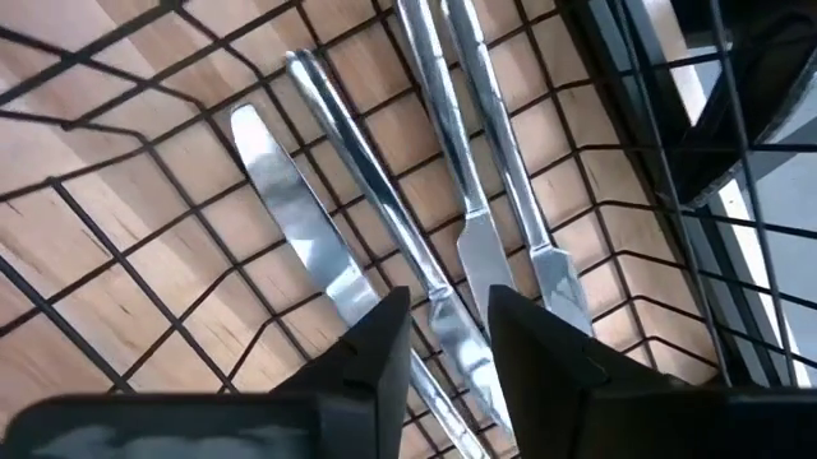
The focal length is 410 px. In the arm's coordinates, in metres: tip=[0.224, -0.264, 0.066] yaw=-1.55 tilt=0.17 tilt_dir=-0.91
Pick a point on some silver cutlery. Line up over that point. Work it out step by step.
Silver cutlery: pixel (370, 191)
Spot straight below the gripper: (418, 231)
Error right in the image: about -0.020 m
Error up in the image: about 0.017 m
Image right, in the arm's axes = (cos(yaw), sin(yaw)) = (cos(-1.55), sin(-1.55)) = (0.021, -1.000)
Image up, in the arm's axes = (-sin(yaw), cos(yaw)) = (1.000, 0.021)
Move = error right * image right + error up * image up = -0.020 * (0.021, -1.000) + 0.017 * (1.000, 0.021) = (0.017, 0.020) m
Target = tip + move = (0.224, -0.264) + (0.017, 0.020) = (0.241, -0.244) m
Distance to move = sqrt(0.017^2 + 0.020^2) = 0.026 m
Lined up before the move (within 0.02 m)? 0.026 >= 0.02, so no
